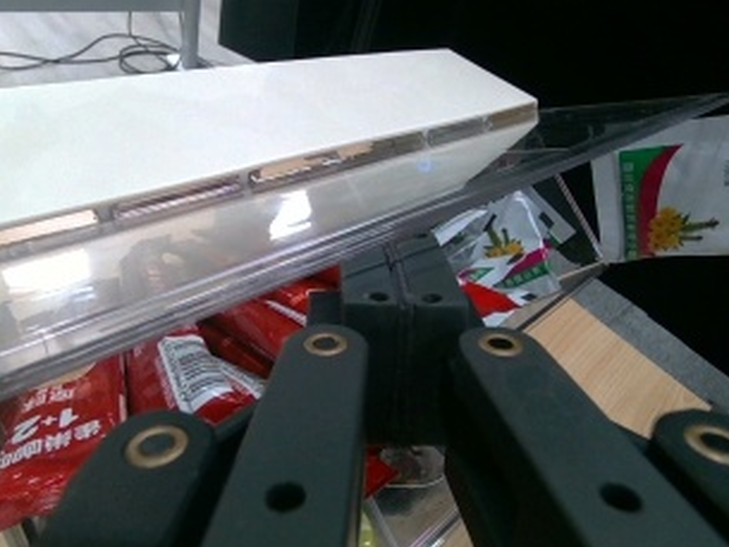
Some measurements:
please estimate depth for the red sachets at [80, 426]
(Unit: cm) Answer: 10.3cm
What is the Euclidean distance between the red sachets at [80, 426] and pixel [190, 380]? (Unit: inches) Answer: 0.9in
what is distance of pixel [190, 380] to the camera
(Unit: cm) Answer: 11.7cm
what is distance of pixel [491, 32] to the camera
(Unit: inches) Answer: 51.9in
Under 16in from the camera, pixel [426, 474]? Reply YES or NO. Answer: YES
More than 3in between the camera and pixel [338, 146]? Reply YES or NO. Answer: YES
